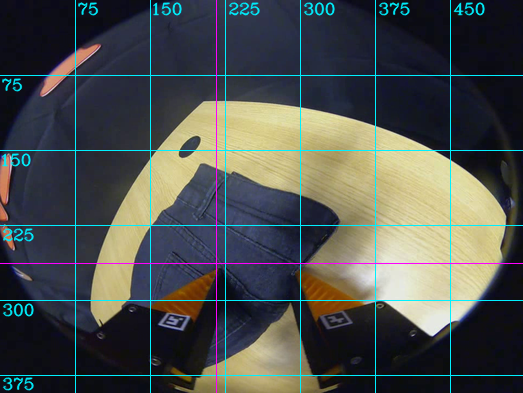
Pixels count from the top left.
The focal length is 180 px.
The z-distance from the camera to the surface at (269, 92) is 43.5 cm.
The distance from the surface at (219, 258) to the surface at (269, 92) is 50.8 cm.
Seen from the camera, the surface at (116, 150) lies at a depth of 27.7 cm.
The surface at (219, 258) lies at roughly 15.9 cm from the camera.
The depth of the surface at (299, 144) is 20.9 cm.
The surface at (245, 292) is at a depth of 13.4 cm.
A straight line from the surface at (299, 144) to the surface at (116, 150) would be 37.6 cm long.
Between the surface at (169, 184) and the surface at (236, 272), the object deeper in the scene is the surface at (169, 184).
